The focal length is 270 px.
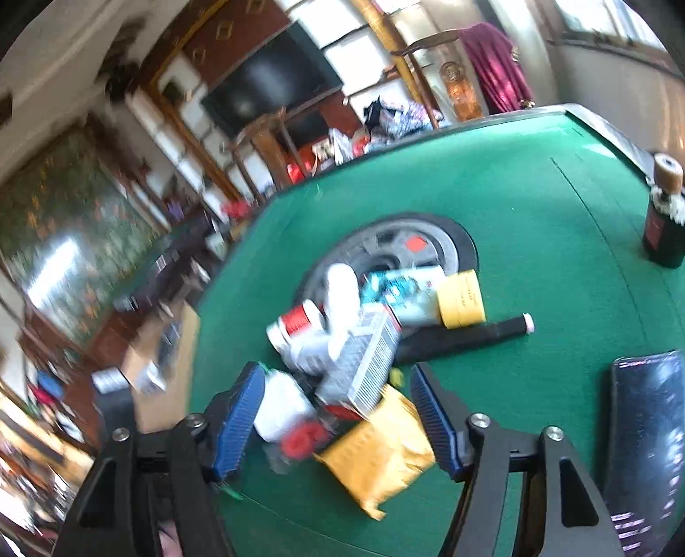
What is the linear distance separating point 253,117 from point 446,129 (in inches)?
83.49

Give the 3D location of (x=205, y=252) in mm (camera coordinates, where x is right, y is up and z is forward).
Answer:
(-1525, 302, 2796)

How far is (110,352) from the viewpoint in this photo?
204.9 centimetres

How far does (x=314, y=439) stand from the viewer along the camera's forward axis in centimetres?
18.8

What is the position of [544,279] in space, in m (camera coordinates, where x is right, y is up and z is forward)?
(0.175, 0.002, 0.191)

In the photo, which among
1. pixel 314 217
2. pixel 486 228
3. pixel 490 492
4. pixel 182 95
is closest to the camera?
pixel 490 492

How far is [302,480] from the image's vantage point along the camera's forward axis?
0.176 meters

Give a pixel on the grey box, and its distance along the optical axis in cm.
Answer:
(362, 362), 17.7 cm

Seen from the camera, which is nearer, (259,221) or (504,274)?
(504,274)

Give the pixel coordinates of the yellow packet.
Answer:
[380, 455]

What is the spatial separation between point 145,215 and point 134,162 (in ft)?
2.555

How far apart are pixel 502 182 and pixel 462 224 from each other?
0.331 ft

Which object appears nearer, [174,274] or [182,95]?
[174,274]

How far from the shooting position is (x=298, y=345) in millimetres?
247

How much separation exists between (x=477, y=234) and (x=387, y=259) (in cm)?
10.7

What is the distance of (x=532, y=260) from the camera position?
0.689 ft

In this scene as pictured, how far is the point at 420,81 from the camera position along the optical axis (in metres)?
1.534

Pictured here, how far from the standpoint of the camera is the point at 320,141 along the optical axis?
2.185m

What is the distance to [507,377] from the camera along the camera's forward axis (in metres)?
0.159
